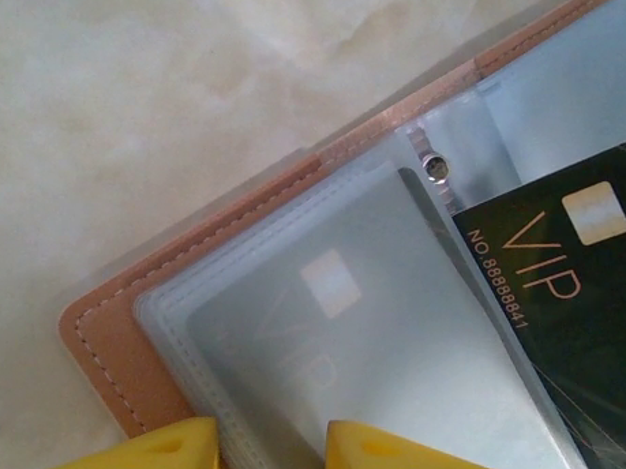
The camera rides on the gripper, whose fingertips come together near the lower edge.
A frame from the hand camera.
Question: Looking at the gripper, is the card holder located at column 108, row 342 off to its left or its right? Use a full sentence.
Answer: The side of the gripper that the card holder located at column 108, row 342 is on is the left.

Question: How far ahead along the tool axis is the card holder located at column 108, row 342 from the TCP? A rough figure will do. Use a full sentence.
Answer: The gripper's remaining advance to be level with the card holder located at column 108, row 342 is 6 millimeters.

